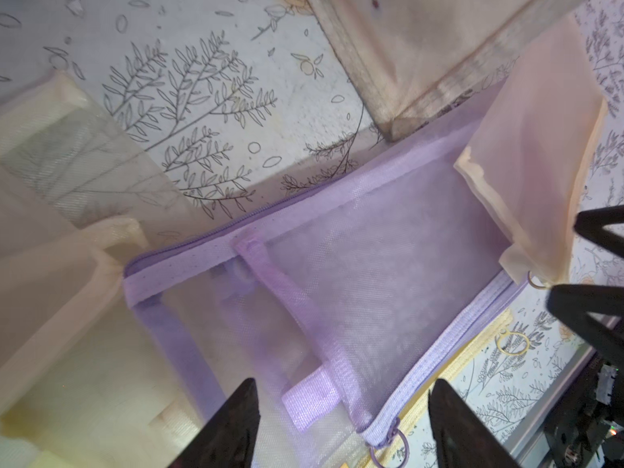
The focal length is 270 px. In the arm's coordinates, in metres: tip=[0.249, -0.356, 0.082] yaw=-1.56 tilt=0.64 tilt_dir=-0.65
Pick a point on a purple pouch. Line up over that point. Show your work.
Purple pouch: pixel (334, 294)
Where the gripper would land: (314, 347)
Offset right in the image ≈ 0.020 m
Offset up in the image ≈ 0.019 m
Image right, in the arm's axes = (cos(yaw), sin(yaw)) = (cos(-1.56), sin(-1.56)) = (0.011, -1.000)
Image up, in the arm's axes = (-sin(yaw), cos(yaw)) = (1.000, 0.011)
Move = offset right × image right + offset up × image up = 0.020 × (0.011, -1.000) + 0.019 × (1.000, 0.011) = (0.019, -0.020) m
Goal = tip + move = (0.249, -0.356) + (0.019, -0.020) = (0.268, -0.376) m
Length of the move = √(0.019² + (-0.020)²) = 0.028 m
Lined up before the move (within 0.02 m)? 0.028 ≥ 0.02, so no
